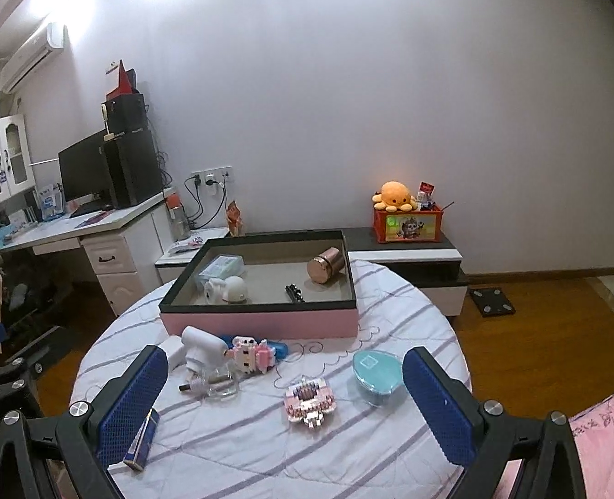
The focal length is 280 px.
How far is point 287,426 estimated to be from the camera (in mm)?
250

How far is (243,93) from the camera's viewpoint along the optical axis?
4.153 ft

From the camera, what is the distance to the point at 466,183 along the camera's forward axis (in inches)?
54.33

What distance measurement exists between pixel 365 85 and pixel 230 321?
131.9 cm

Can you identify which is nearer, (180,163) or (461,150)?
(461,150)

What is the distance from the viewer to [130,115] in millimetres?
1108

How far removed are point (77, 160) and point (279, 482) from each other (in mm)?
1919

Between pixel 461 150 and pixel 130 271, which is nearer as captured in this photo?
pixel 130 271

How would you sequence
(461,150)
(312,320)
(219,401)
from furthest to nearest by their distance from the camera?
(461,150)
(312,320)
(219,401)

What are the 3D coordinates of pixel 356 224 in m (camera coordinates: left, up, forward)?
(-0.269, 0.140, 1.529)

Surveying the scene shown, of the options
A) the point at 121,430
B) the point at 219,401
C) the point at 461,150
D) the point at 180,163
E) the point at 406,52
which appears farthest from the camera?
the point at 180,163

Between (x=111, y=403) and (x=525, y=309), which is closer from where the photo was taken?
(x=111, y=403)

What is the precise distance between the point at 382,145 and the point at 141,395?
57.76 inches

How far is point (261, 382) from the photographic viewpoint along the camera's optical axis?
306 mm

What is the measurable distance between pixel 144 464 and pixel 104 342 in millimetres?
252

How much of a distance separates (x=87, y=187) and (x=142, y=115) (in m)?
0.59

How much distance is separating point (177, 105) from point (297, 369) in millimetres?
1519

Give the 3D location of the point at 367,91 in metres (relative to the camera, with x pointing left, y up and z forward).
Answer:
(-0.314, 0.790, 1.233)

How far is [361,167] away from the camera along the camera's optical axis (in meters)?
1.40

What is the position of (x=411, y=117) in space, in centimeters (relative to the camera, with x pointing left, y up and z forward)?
(-54.3, 68.1, 126.7)

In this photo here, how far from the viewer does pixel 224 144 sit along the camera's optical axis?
1386 millimetres

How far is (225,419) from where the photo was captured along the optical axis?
0.844 feet

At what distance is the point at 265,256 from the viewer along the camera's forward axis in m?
0.57
